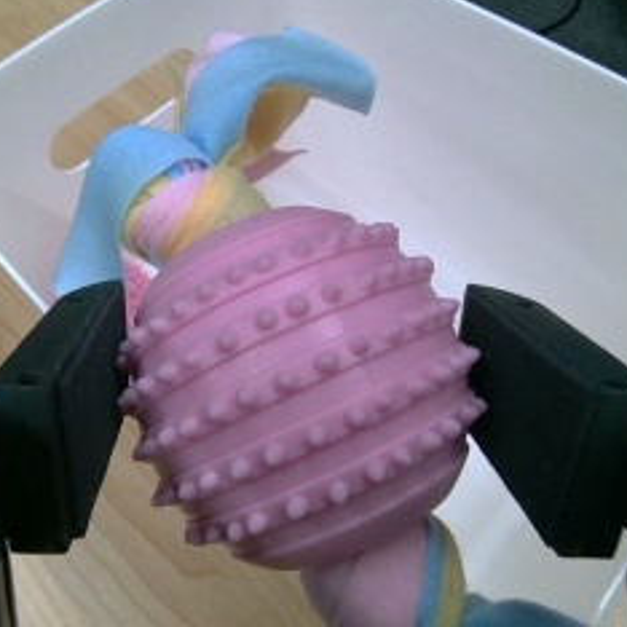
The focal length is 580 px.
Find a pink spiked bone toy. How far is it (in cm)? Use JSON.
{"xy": [304, 405], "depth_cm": 7.4}
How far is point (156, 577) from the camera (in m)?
0.261
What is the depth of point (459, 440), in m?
0.081
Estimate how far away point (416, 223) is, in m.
0.303
